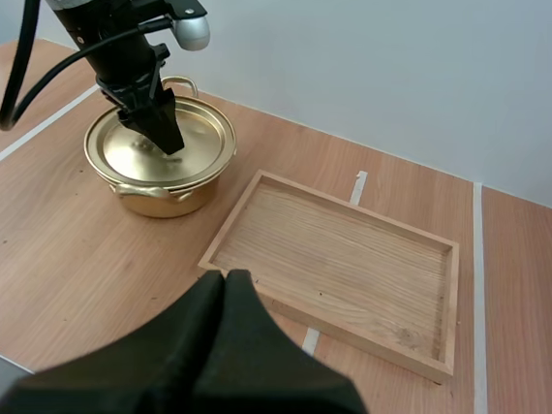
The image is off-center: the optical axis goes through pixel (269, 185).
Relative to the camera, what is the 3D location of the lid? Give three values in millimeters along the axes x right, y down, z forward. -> (-165, -35, 412)
